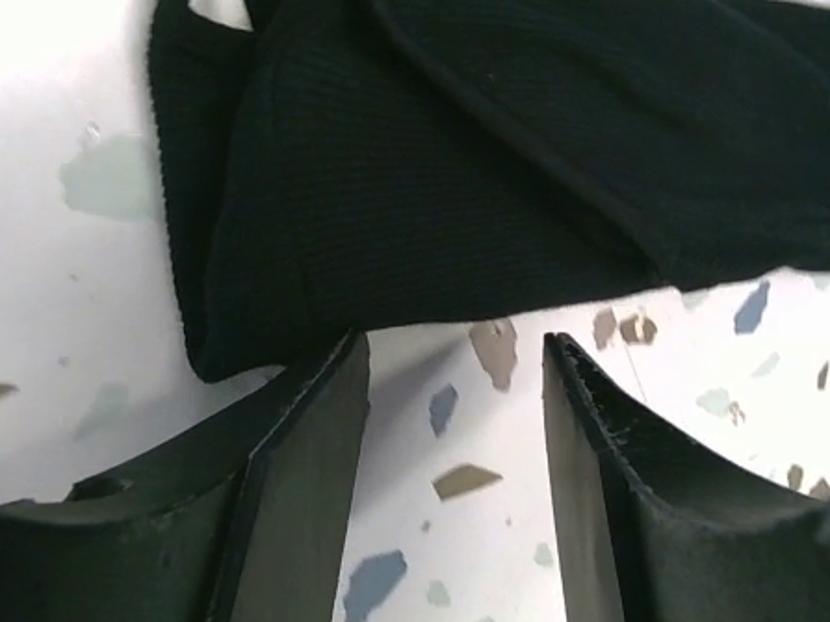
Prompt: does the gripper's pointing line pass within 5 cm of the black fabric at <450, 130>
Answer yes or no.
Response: yes

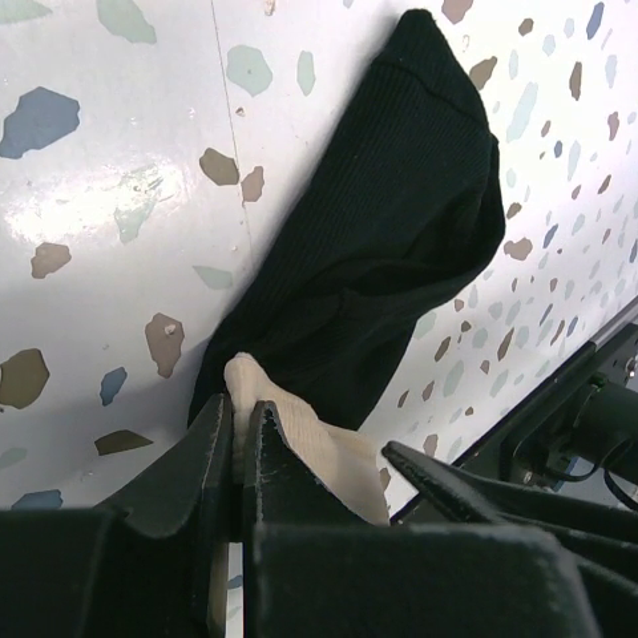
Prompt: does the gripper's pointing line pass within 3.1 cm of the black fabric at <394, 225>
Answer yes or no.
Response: no

